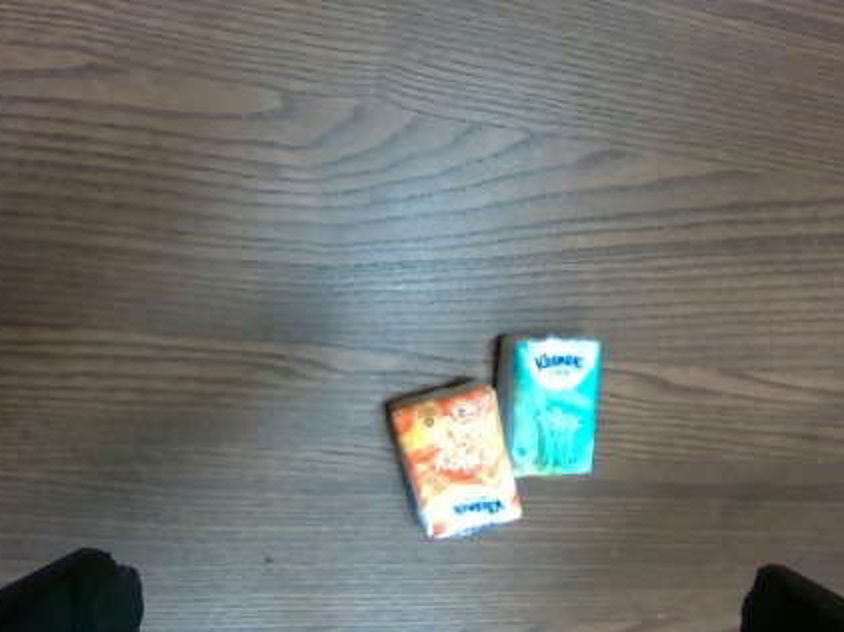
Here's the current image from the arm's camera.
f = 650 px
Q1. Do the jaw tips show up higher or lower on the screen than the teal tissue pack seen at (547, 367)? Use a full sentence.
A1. The jaw tips are lower in the frame.

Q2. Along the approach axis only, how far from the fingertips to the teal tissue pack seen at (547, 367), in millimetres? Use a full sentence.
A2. Looking down the gripper's axis, the fingertips are behind the teal tissue pack seen at (547, 367) by 230 millimetres.

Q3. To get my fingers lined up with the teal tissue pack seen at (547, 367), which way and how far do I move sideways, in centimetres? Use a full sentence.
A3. To line the gripper up with the teal tissue pack seen at (547, 367), it needs to move 5.7 centimetres right.

